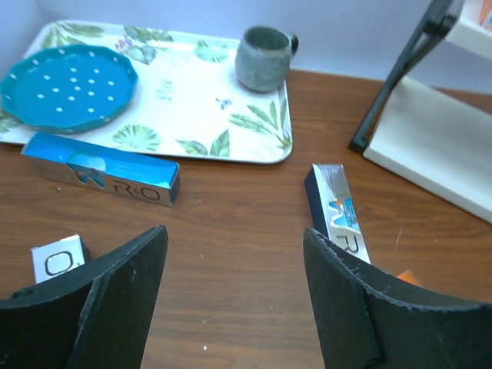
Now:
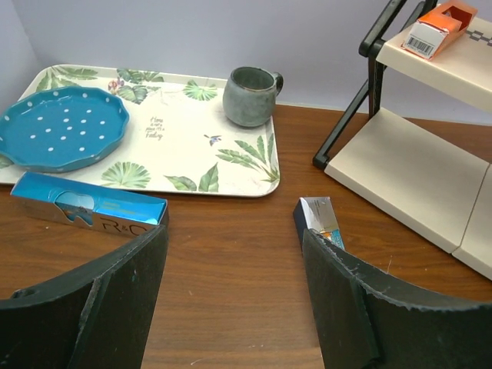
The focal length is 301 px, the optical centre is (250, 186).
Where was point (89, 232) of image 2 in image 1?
[101, 194]
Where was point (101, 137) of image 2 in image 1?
[110, 98]
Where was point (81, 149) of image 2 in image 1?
[91, 110]
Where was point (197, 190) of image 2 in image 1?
[209, 154]
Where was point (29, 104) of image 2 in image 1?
[35, 62]
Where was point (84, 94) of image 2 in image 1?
[91, 53]
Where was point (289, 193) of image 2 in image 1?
[301, 160]
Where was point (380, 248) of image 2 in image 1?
[391, 218]
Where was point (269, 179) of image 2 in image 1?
[281, 146]
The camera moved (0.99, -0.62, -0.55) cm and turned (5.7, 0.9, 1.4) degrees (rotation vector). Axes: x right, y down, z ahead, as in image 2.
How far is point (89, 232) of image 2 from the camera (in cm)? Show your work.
Same point in image 1: (101, 194)
Lens distortion: small
Corrected for the turn = (101, 194) rotated by (-5.7, -0.9, -1.4) degrees = (94, 228)
Disparity in x = 94 − 89 = 5 px, too small to triangulate
Estimated depth ≈ 39.9 cm
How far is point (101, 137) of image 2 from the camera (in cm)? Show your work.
Same point in image 1: (110, 98)
Lens distortion: small
Corrected for the turn = (110, 98) rotated by (-5.7, -0.9, -1.4) degrees = (106, 133)
Disparity in x = 106 − 101 = 5 px, too small to triangulate
Estimated depth ≈ 48.5 cm
